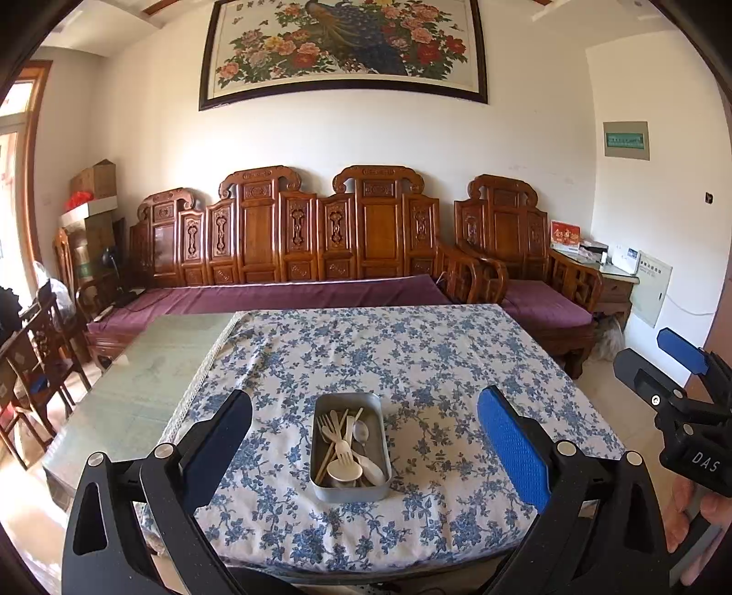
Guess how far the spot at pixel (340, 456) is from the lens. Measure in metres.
Around 0.419 m.
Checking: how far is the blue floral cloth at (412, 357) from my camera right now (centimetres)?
Roughly 72.2 cm from the viewpoint.
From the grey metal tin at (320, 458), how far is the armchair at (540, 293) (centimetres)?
I'd say 146.5 cm.
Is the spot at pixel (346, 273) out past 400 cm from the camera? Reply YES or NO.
NO
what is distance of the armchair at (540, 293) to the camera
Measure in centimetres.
137.3 cm or so.
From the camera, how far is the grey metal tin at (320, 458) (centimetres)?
Around 43.6 cm.
